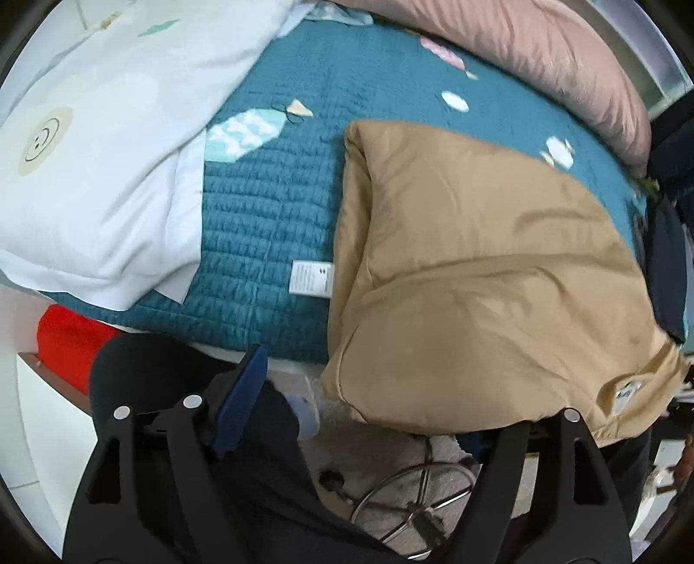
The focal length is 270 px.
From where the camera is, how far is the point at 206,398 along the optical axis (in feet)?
0.235

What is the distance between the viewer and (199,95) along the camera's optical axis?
0.625ft

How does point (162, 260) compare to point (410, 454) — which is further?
point (410, 454)

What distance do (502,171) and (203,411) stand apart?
8.46 inches

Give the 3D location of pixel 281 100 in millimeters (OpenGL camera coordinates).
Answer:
(-75, 200, -238)

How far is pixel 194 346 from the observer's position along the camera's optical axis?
0.575 feet

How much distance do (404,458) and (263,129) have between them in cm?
70.8

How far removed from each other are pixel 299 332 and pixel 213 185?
0.149 metres

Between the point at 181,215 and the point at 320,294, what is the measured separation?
13.4cm

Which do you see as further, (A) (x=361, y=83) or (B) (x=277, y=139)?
(A) (x=361, y=83)

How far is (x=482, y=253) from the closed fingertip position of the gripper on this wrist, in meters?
0.090

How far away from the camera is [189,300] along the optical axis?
0.587 ft

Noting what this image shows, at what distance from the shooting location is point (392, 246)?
0.473 feet

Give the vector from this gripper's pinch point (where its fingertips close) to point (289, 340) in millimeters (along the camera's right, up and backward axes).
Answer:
(-43, -8, -56)

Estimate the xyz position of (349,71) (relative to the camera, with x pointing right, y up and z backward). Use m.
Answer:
(0.001, 0.272, -0.266)

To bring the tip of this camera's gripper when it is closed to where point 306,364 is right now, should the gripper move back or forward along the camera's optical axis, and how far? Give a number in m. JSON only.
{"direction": "forward", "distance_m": 0.058}

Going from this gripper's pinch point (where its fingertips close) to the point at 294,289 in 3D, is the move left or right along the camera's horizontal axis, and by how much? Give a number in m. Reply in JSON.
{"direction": "left", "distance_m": 0.040}

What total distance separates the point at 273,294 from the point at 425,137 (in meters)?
0.162

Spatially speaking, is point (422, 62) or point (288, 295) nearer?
point (288, 295)

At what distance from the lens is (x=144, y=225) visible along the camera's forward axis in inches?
6.32

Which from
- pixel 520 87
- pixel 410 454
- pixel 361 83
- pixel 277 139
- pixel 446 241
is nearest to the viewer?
pixel 446 241

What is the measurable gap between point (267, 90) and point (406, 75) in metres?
0.193

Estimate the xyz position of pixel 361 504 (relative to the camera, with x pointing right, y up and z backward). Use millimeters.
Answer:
(26, -458, -398)

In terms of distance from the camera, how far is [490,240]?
13.6 cm

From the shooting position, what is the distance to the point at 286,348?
18.5 cm

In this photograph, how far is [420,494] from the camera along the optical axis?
0.432m

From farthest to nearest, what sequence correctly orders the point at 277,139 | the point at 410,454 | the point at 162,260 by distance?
1. the point at 410,454
2. the point at 277,139
3. the point at 162,260
